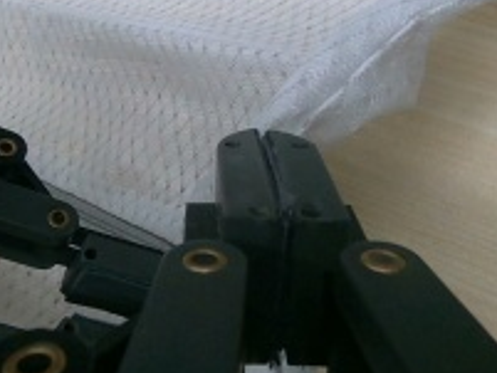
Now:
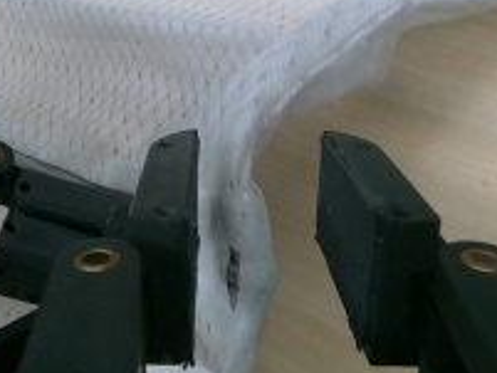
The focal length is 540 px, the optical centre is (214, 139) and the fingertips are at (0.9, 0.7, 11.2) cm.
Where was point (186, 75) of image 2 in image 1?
[209, 95]
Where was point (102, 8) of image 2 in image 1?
[119, 26]
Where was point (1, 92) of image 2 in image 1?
[16, 111]
